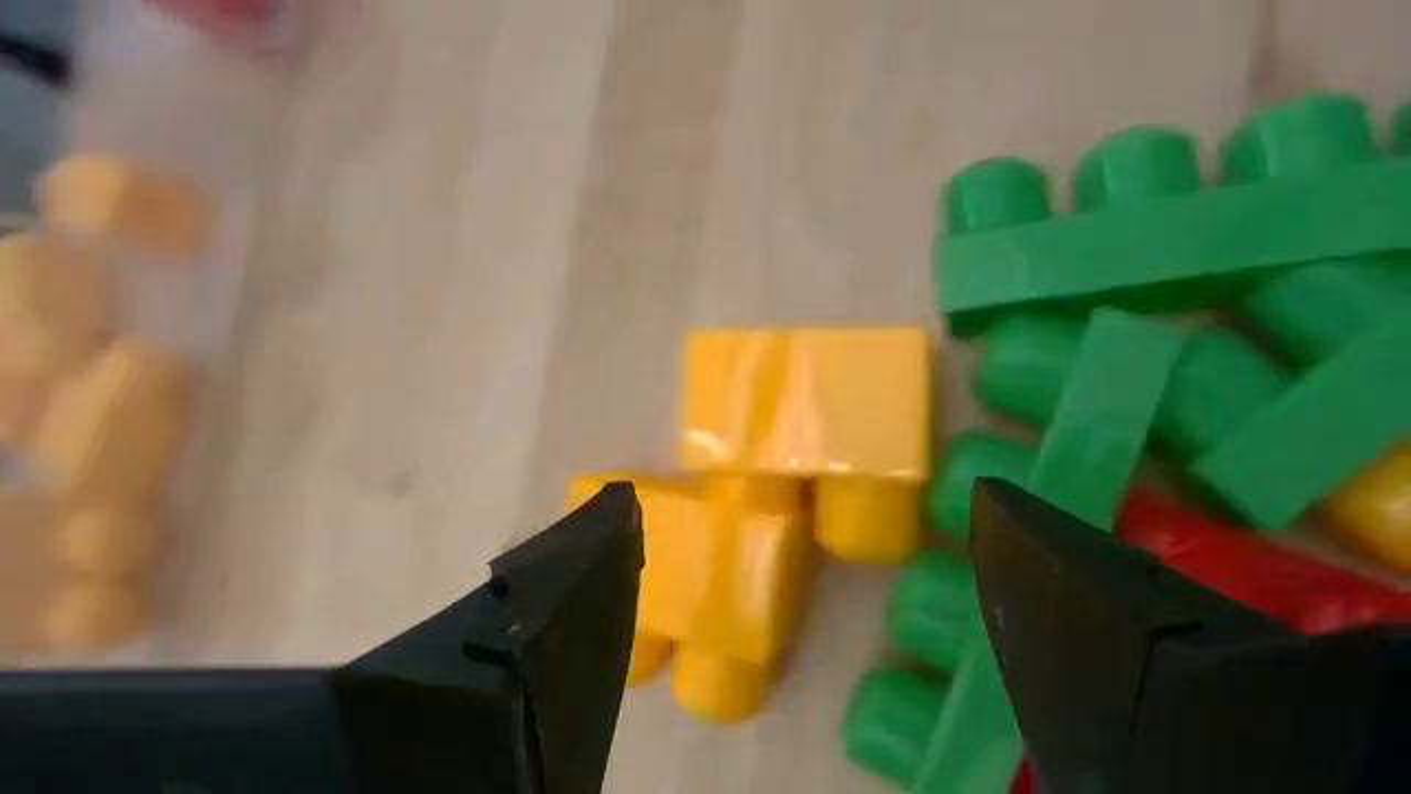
hey which is further back, the yellow brick at (104, 197) or the green studded plastic brick at (1129, 349)
the yellow brick

Would you say the yellow block at (805, 400) is wider than 2 inches?
no

How far away does the green block at (1334, 420) sit from the point where this was shot? No need to be exact. Spell it out.
five inches

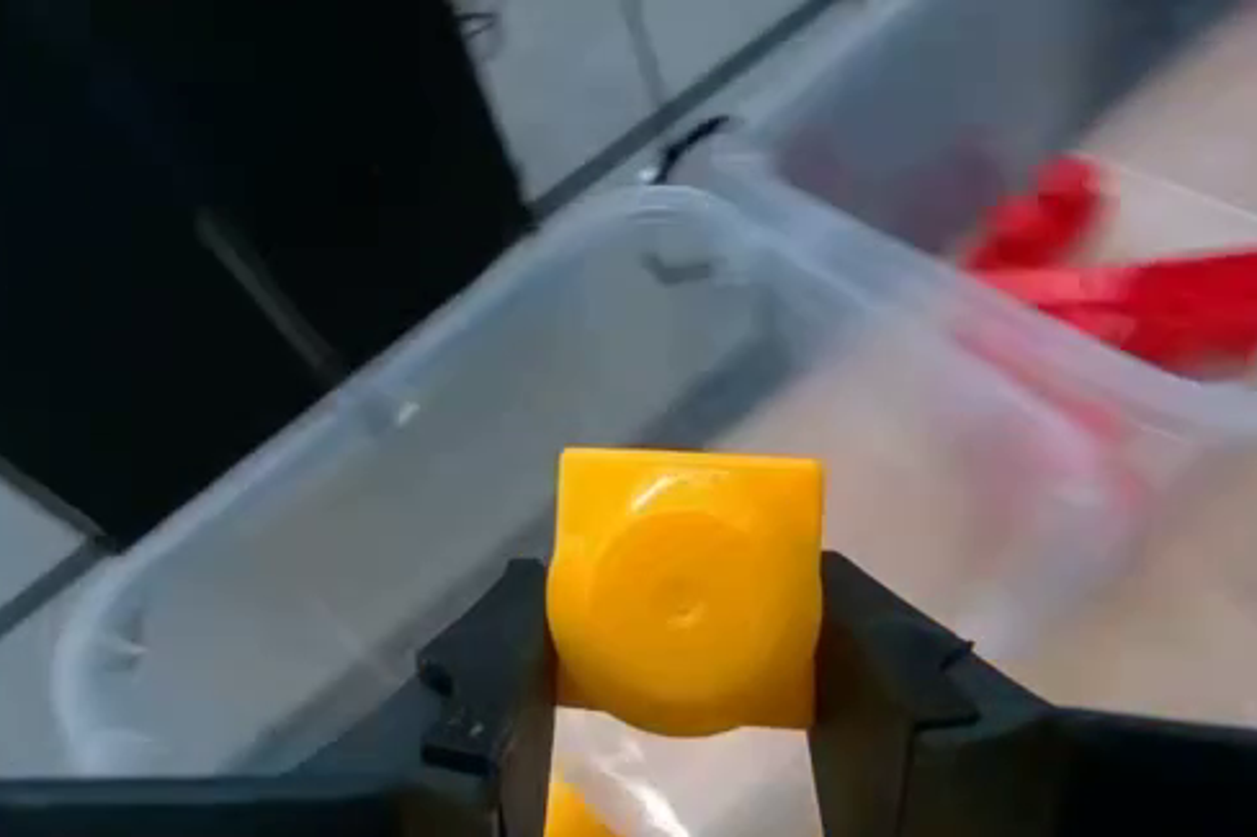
How far away does the yellow block at (683, 570) sit from the point where this was shot? No need to be exact. Spell it out.
three inches

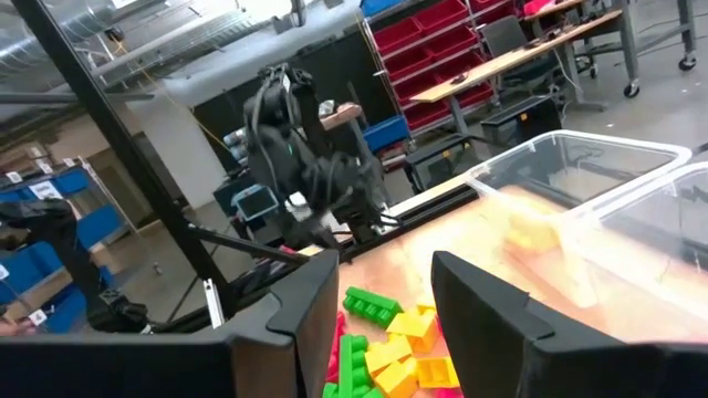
How far away does the yellow-orange block at (396, 379) sit from the point where this was shot? No need to be exact. Spell it out.
seventeen inches

